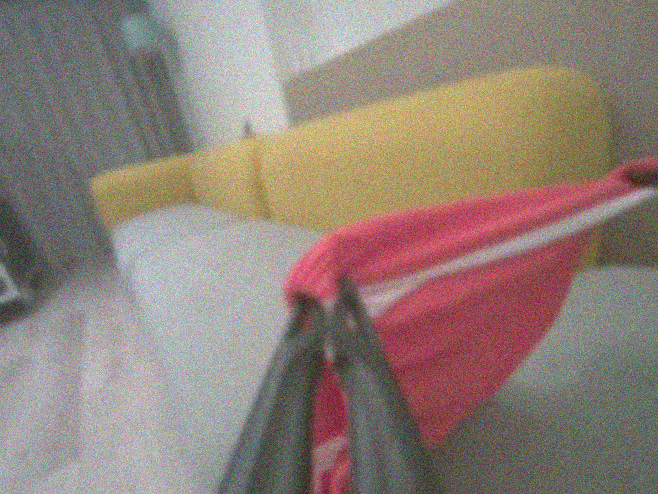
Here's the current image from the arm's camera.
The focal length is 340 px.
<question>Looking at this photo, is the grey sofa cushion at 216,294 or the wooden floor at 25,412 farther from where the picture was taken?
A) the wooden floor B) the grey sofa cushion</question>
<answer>A</answer>
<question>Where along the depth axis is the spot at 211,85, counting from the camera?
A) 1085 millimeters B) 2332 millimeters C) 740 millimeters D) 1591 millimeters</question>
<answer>B</answer>
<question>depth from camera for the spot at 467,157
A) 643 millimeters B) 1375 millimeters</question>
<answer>A</answer>
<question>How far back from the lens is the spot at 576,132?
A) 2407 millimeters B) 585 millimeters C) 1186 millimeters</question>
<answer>B</answer>
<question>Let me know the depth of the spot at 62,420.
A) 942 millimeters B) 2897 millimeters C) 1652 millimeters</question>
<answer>A</answer>
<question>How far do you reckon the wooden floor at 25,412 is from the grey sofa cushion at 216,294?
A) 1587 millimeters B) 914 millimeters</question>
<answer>B</answer>
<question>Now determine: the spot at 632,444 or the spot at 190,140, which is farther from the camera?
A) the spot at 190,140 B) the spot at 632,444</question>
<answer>A</answer>
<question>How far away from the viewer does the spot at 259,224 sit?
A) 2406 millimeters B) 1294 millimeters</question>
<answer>B</answer>
